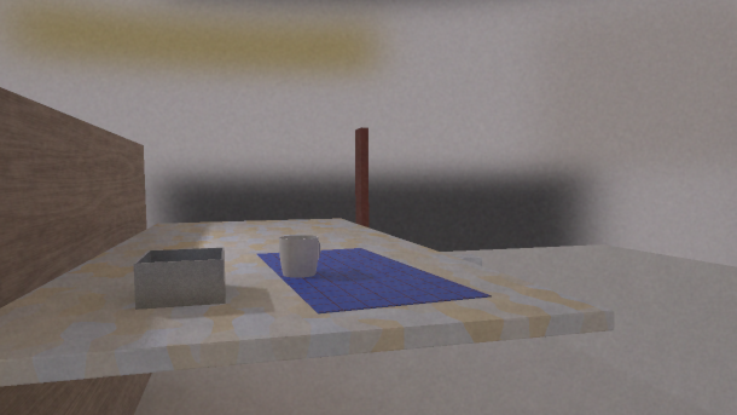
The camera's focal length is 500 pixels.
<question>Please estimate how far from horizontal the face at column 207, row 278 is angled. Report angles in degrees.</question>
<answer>approximately 90°</answer>
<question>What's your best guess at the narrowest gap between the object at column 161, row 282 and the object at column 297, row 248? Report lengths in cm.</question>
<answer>approximately 10.7 centimeters</answer>
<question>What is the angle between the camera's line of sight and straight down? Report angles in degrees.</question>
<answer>approximately 87°</answer>
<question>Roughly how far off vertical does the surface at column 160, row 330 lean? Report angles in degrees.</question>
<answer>approximately 90°</answer>
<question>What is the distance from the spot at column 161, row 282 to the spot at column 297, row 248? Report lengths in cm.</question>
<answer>approximately 26.4 centimeters</answer>
